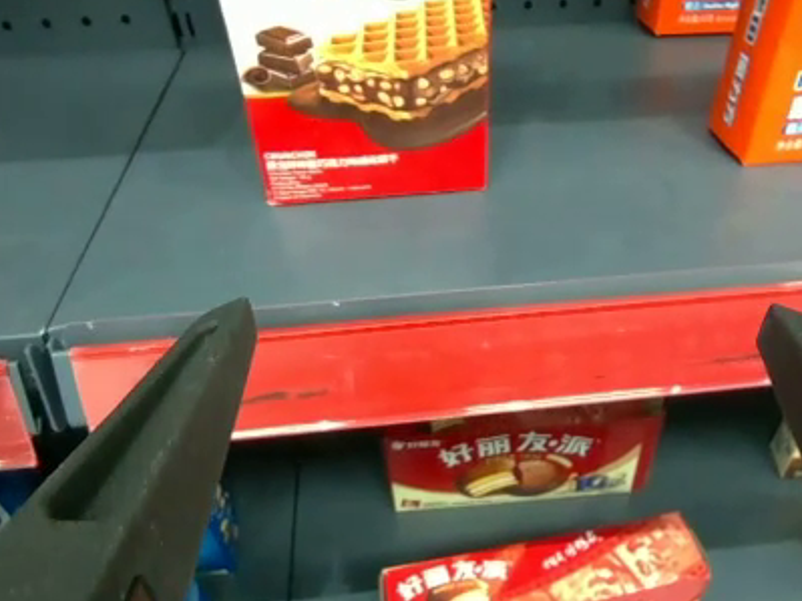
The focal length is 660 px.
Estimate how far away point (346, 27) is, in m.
0.265
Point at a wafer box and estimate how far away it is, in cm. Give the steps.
Location: (362, 53)
Endpoints: (244, 93), (487, 93)
Size in the image = 487 - 244 = 243 px
Actual size ~ 10.3 cm
Depth = focal length * actual size / size in the image = 660 * 10.3 / 243 = 28.0 cm
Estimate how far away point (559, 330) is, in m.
0.257
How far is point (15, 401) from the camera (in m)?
0.236
